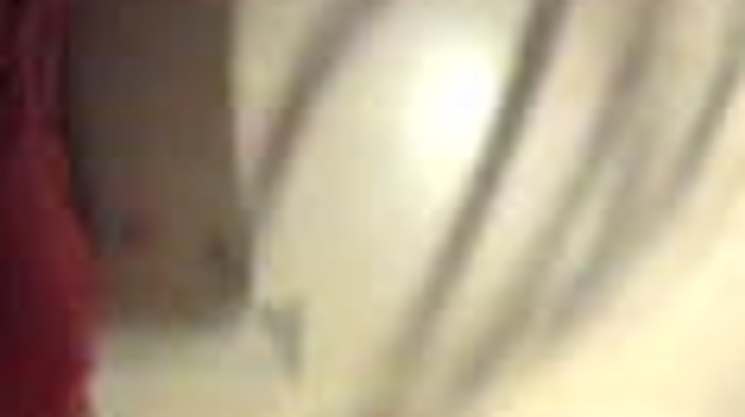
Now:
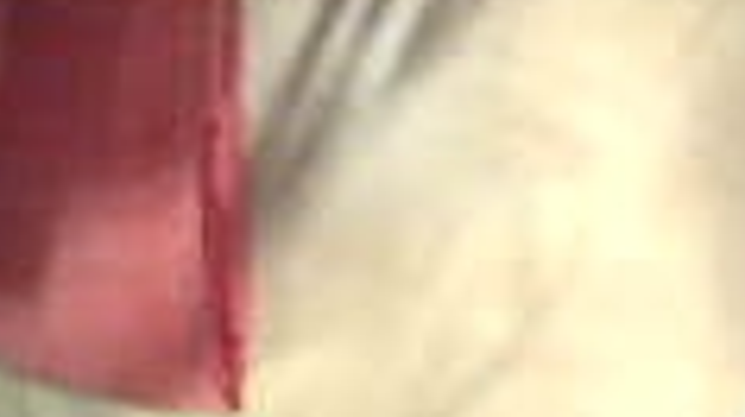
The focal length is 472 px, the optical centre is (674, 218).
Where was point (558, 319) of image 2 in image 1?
out of view
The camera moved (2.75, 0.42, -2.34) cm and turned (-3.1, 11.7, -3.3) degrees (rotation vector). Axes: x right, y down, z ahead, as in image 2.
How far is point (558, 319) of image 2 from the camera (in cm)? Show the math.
Same point in image 1: out of view, so can't triangulate
Depth by eye ≈ 13.8 cm
